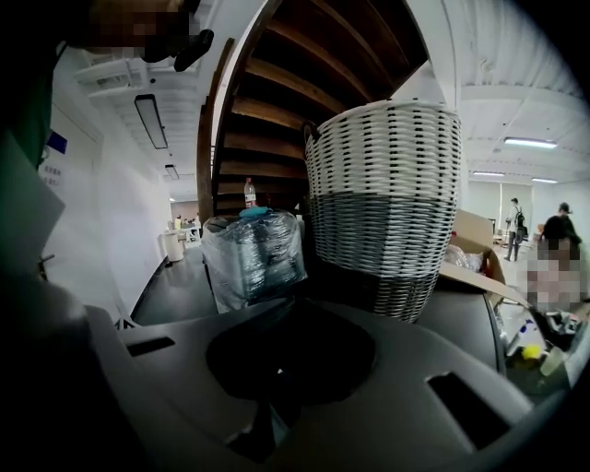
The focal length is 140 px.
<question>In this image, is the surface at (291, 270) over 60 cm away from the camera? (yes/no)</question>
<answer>Yes</answer>
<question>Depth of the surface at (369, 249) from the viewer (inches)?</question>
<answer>9.2 in</answer>
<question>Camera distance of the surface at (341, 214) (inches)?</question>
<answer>10.1 in</answer>
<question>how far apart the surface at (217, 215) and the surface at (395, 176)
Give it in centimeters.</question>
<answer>183.5 cm</answer>
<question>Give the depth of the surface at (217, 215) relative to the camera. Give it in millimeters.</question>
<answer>1605 mm</answer>
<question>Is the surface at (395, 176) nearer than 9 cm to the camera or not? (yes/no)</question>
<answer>No</answer>
